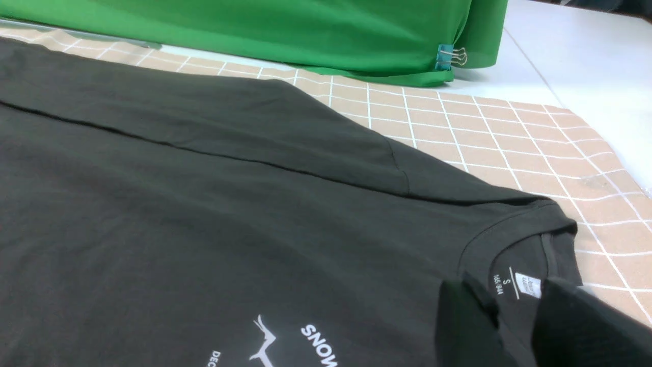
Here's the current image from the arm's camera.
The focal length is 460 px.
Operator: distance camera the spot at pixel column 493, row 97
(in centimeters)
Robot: ~62.2 centimeters
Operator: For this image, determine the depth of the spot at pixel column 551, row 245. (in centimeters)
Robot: ~37.6 centimeters
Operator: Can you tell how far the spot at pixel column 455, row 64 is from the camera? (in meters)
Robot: ~0.638 meters
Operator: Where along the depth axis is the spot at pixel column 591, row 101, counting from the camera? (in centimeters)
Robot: ~65.3 centimeters
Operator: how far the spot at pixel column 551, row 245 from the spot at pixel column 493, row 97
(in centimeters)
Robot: ~30.1 centimeters
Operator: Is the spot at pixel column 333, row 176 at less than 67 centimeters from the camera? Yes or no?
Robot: Yes
